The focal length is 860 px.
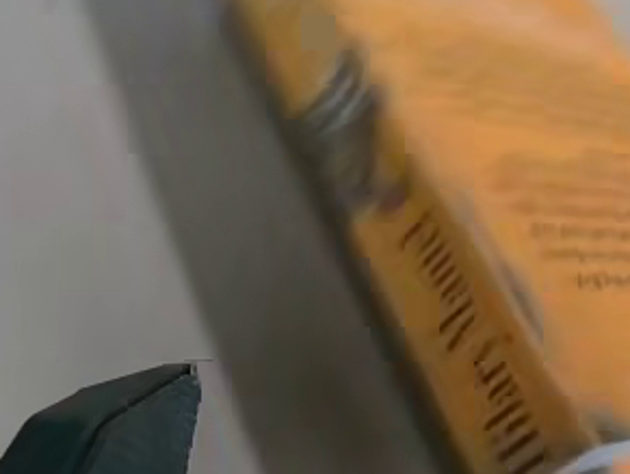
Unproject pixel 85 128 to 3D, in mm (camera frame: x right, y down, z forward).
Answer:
(-59, -28, 236)

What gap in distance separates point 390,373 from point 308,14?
97 mm

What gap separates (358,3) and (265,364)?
3.78 inches

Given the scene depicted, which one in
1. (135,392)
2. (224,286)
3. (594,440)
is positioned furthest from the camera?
(224,286)

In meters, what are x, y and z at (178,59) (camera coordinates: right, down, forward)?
(-0.041, -0.054, 0.278)

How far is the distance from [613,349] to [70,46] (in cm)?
17.2

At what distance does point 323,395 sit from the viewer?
0.215m

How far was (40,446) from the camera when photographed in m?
0.074

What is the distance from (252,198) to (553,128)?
0.287ft

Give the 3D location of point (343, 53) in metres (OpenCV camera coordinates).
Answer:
(0.008, -0.045, 0.217)

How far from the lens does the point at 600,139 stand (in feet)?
0.827

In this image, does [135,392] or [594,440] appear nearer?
[135,392]

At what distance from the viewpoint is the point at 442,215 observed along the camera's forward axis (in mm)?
188

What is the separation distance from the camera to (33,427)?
0.078 meters

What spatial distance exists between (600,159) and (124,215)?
0.433ft

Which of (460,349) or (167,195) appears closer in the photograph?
(460,349)

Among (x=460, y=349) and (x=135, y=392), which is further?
(x=460, y=349)

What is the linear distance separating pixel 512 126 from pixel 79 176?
112mm

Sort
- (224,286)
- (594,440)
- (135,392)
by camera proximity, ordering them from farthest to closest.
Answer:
(224,286) → (594,440) → (135,392)

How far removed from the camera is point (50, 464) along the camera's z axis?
0.072 meters

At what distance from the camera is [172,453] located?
3.71 inches

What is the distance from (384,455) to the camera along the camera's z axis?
0.211m

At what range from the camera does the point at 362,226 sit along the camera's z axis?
0.205m
